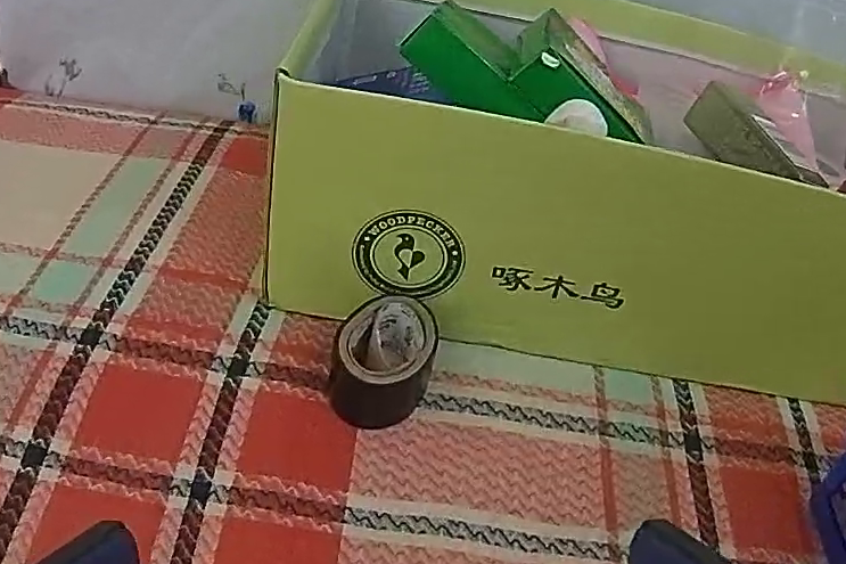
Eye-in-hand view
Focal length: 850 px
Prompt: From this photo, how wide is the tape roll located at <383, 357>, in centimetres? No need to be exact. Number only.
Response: 3

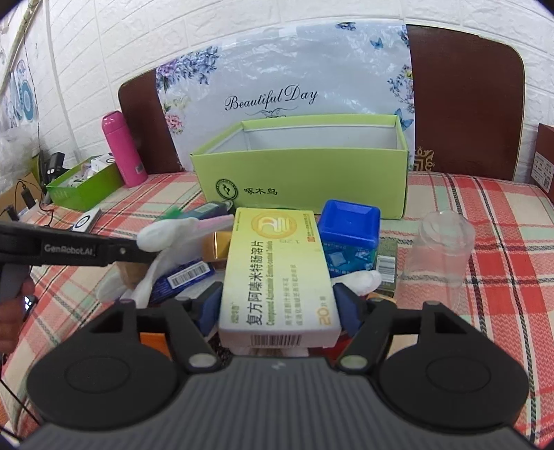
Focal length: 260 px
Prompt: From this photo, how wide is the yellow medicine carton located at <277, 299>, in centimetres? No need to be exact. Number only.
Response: 6

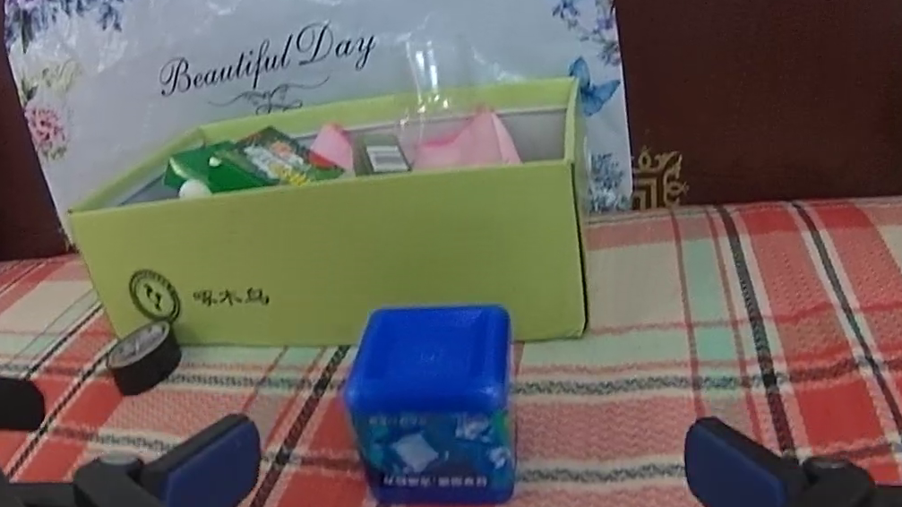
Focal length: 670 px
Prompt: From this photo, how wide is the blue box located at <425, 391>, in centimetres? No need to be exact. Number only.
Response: 5

